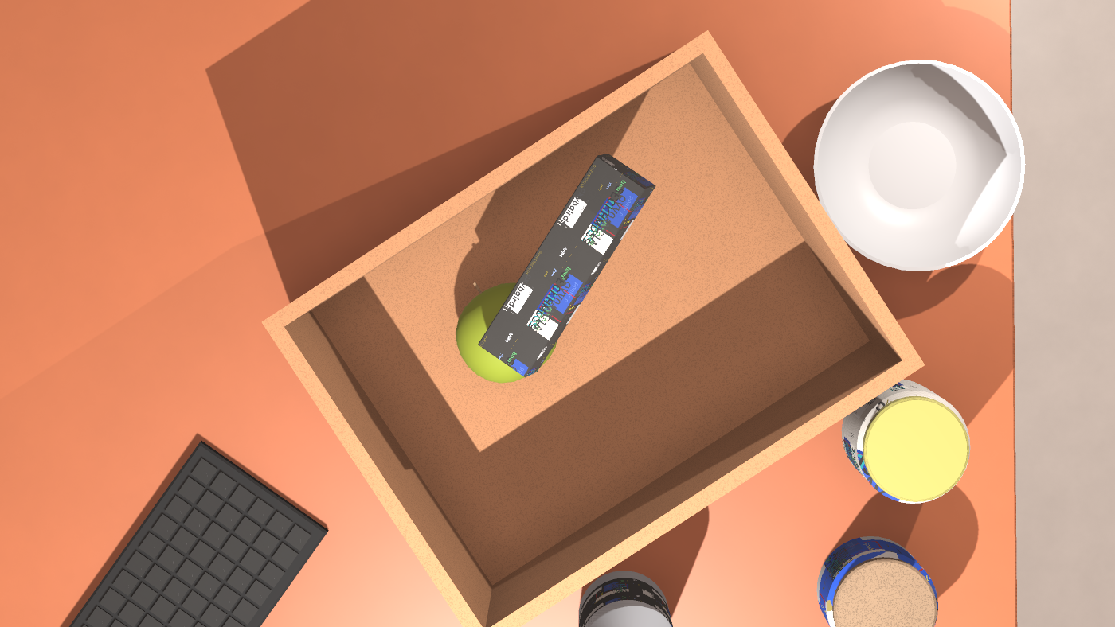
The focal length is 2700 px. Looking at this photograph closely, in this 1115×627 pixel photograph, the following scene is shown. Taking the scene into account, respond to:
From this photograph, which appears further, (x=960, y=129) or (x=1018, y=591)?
(x=1018, y=591)

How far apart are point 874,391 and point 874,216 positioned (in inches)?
9.74

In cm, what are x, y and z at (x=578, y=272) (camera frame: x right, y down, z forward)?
(1.6, -3.2, 210.2)

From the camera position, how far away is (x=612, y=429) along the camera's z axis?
7.389ft

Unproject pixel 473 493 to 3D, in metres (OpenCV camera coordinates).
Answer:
(-0.070, 0.151, 2.255)

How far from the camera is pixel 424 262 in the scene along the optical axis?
224.4 centimetres

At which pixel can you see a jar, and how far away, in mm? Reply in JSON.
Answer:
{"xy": [908, 443], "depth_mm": 2112}

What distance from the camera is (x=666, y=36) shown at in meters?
2.236

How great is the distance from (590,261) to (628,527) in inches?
8.22

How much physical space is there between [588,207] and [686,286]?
0.182 m

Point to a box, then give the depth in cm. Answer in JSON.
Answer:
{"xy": [566, 264], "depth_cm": 210.4}

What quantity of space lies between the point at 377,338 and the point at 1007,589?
56.7 cm

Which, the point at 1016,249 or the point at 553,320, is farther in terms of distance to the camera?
the point at 1016,249

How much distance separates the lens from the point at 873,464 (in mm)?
2113

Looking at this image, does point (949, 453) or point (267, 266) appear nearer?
point (949, 453)

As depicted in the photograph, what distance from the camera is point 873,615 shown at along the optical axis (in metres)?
2.149

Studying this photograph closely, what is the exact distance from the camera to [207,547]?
88.37 inches

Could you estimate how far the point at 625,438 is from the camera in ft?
7.390

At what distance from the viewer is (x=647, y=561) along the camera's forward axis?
2.261 metres
